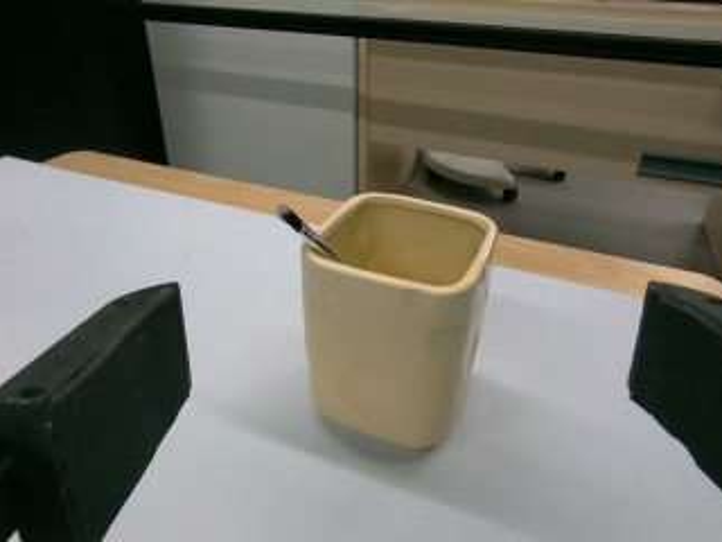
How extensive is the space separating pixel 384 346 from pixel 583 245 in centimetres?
159.7

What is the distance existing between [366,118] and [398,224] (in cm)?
131.0

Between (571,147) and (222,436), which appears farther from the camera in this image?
(571,147)

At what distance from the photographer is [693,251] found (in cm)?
160.2

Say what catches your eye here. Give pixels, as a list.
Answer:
- thin dark stick [305,233]

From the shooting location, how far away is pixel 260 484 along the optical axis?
0.25m

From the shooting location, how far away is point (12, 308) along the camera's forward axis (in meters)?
0.36

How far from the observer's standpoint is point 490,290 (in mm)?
387

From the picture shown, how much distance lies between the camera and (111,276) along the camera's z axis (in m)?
0.40

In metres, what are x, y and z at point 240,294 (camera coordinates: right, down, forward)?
(-0.093, 0.018, 0.380)

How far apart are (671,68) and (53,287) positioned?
130.4cm

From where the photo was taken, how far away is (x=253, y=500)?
0.24 m

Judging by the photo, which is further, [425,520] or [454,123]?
[454,123]

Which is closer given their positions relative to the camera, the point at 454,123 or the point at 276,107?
the point at 454,123

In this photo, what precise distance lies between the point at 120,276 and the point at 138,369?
364mm

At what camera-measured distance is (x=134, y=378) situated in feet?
0.24

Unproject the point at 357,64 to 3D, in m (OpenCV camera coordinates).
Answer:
(-0.010, -0.601, 1.424)

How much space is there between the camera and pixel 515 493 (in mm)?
243
